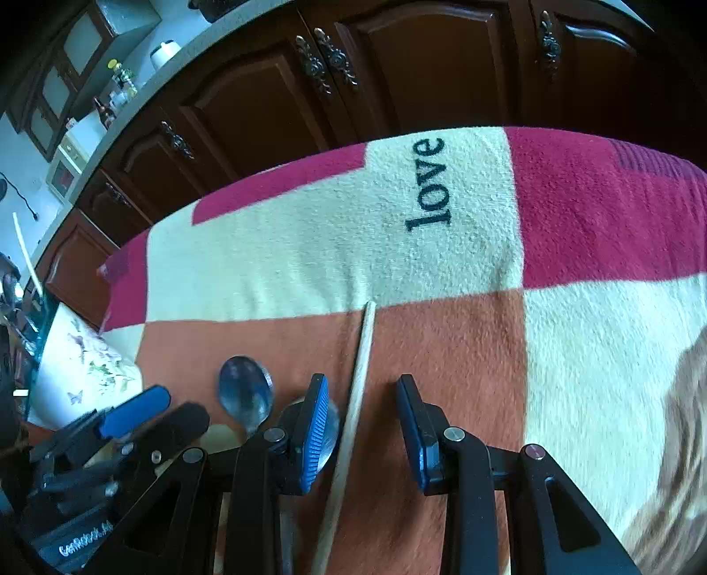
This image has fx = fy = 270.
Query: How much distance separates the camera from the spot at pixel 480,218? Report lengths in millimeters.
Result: Maybe 124 millimeters.
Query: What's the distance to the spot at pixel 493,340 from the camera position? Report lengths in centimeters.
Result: 11.8 centimeters from the camera.
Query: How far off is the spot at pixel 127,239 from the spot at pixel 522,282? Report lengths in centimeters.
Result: It comes to 132.3 centimeters.
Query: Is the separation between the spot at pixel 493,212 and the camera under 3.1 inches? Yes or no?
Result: No
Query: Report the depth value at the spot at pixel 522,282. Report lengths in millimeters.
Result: I'd estimate 117 millimeters.
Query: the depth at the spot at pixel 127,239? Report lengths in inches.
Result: Roughly 32.9 inches.
